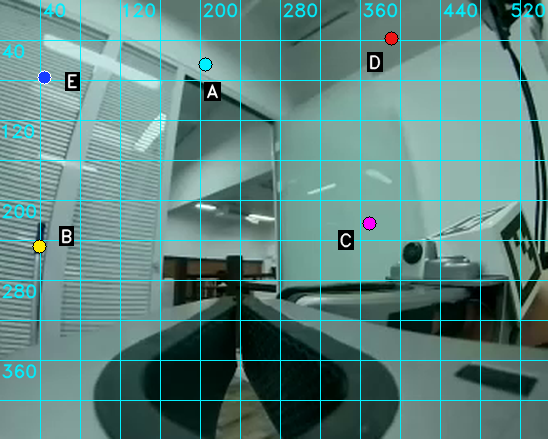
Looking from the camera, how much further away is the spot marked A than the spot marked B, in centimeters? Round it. about 78 cm
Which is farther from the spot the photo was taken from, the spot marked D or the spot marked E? the spot marked D
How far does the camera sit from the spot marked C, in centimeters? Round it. about 150 cm
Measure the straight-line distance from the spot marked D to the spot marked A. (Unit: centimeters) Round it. about 168 cm
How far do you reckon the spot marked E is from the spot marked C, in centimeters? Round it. about 198 cm
